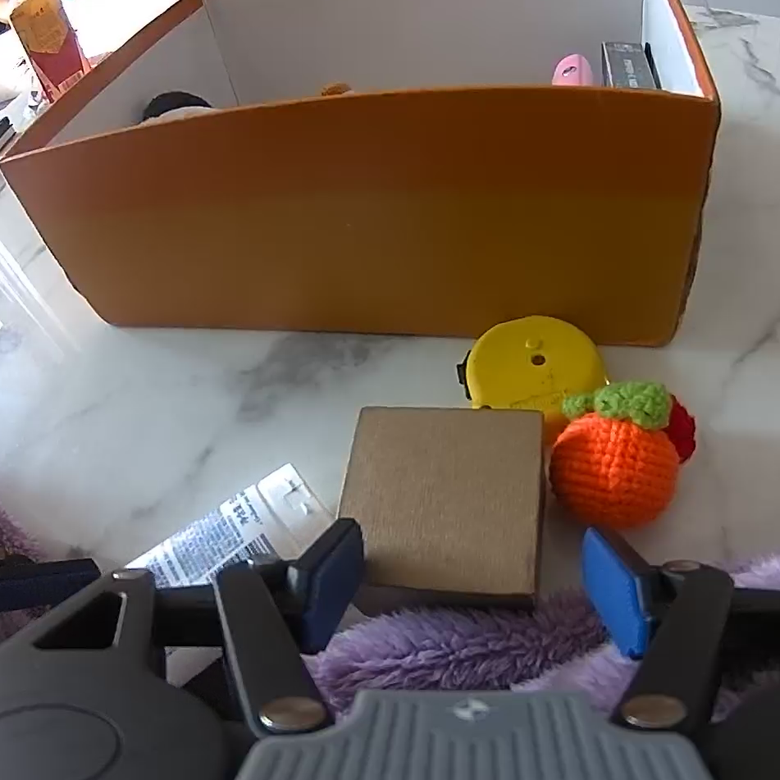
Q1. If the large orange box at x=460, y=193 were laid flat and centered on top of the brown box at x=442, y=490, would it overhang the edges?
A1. yes

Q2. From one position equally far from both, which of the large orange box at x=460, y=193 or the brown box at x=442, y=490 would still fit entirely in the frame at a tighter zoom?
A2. the brown box

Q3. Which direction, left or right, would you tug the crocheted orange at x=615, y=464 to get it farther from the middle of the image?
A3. right

